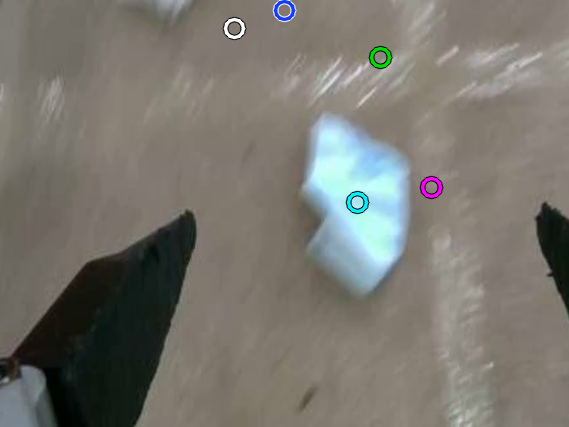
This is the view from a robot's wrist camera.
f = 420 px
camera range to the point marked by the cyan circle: 366 mm
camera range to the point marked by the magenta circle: 386 mm
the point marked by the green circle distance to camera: 428 mm
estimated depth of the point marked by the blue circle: 456 mm
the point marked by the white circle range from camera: 458 mm
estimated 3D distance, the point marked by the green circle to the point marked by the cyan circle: 134 mm
